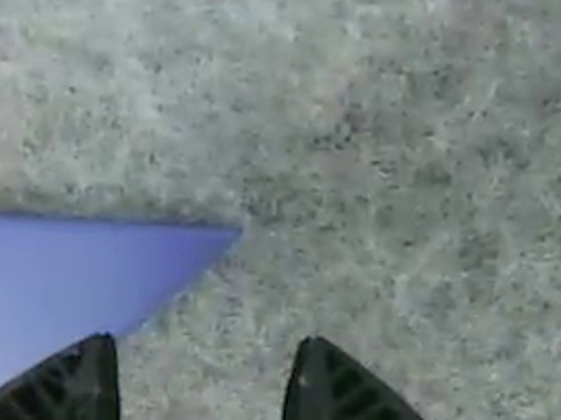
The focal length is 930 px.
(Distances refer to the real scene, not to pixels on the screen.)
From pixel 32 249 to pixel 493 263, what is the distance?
8.4 cm

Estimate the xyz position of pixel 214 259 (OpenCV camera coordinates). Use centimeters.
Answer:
(-1.2, 0.9, 16.3)

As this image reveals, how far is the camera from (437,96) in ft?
0.568

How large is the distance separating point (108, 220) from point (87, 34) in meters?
0.034

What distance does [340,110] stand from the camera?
0.171 metres

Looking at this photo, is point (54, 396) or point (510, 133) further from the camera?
point (510, 133)

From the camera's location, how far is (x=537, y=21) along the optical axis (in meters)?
0.174

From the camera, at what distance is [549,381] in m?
0.179

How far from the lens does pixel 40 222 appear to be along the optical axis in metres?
0.160

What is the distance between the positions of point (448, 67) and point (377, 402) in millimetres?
79

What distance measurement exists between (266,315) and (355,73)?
4.7 cm

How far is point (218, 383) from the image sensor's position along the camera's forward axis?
6.76 inches

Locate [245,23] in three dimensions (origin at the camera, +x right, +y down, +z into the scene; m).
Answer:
(-0.006, -0.034, 0.168)

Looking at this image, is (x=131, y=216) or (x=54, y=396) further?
(x=131, y=216)

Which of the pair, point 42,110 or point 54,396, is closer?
point 54,396

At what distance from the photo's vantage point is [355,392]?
11.6 centimetres

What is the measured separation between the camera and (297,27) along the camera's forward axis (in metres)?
0.169

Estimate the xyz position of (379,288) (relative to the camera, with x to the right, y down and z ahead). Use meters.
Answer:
(0.018, 0.015, 0.174)

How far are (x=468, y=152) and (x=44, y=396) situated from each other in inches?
3.75

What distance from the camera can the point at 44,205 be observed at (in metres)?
0.167
